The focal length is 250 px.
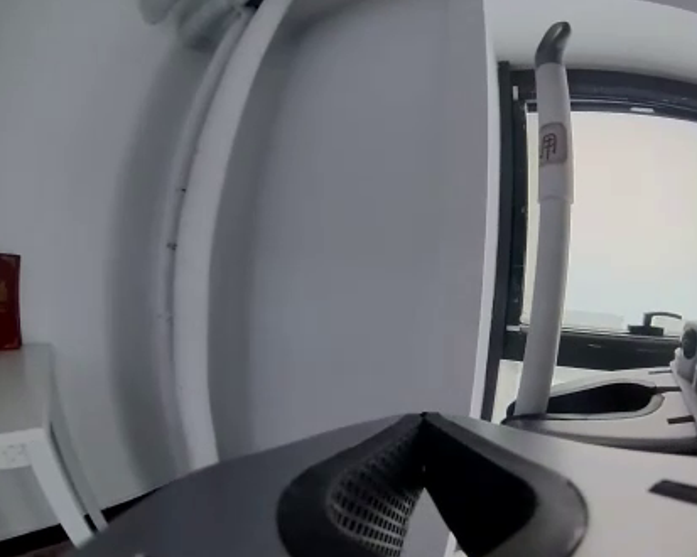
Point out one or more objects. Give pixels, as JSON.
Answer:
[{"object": "dark-framed window", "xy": [640, 154]}]

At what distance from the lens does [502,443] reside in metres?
0.065

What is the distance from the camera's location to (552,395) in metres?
0.119

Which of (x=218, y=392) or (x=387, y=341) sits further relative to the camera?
(x=218, y=392)

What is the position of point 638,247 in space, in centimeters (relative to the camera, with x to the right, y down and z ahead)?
(81.1, -9.8, 42.8)

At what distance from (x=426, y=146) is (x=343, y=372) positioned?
0.534 meters

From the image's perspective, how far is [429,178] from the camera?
1.534 ft

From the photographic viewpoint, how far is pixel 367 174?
56.4cm

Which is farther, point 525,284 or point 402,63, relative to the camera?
point 525,284

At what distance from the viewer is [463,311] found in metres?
0.415

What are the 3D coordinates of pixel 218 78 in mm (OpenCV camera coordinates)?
(-421, -587, 650)

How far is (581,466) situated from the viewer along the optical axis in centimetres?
4.1

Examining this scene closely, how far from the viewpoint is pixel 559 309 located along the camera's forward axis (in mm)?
108

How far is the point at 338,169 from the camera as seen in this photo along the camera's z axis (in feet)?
2.040

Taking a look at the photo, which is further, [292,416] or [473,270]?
[292,416]

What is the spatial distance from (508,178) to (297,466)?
76.9 cm

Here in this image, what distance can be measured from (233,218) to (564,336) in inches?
43.61

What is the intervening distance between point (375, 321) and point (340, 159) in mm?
408
